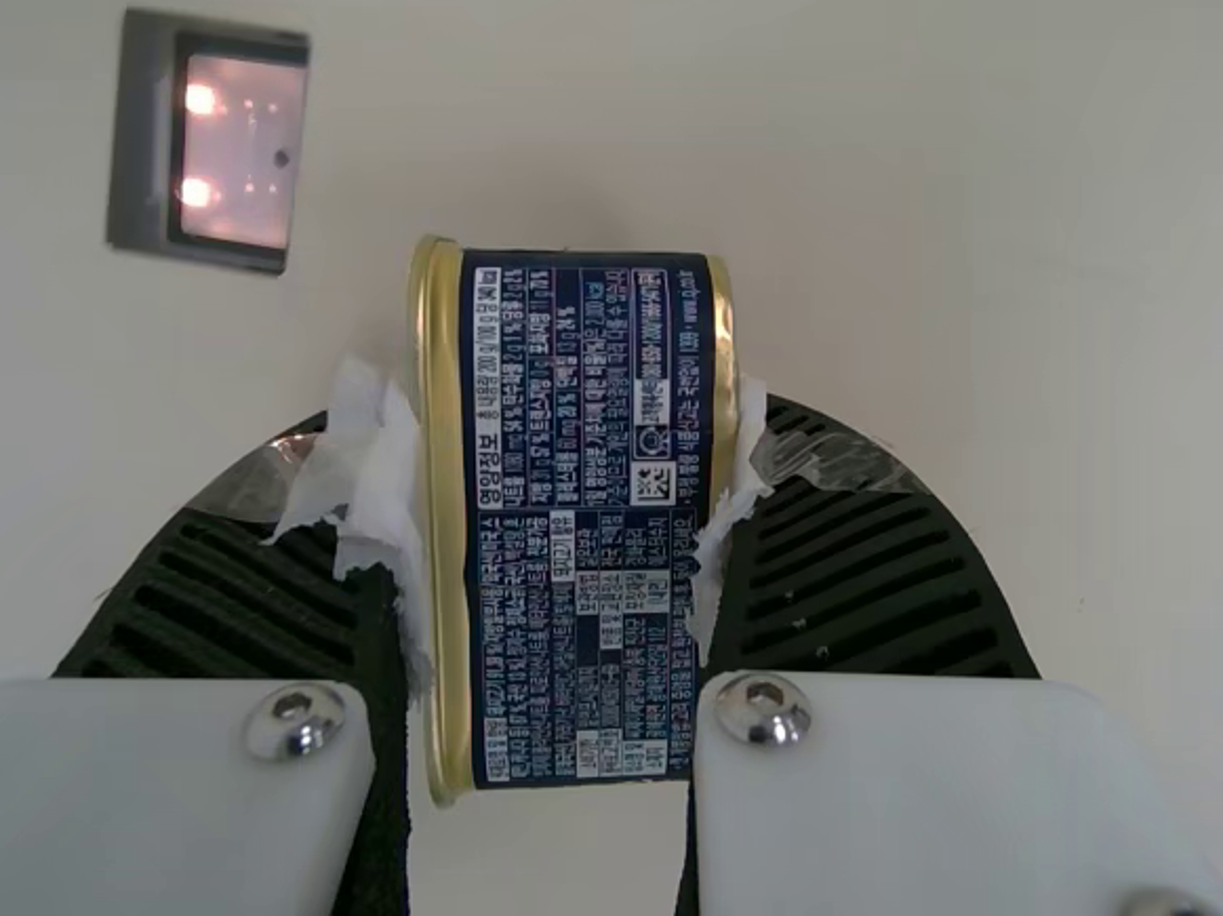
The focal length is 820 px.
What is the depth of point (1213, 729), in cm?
22.1
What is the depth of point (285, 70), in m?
0.214
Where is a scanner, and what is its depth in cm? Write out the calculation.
Pixel: (234, 148)
Endpoints: (189, 259), (220, 21)
Span in the image = √((220 − 189)² + (259 − 21)²) = 240 px
Real span ≈ 6.3 cm
Depth = focal length × real span ÷ span in the image = 820 × 6.3 ÷ 240 = 21.5 cm
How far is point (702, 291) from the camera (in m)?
0.113
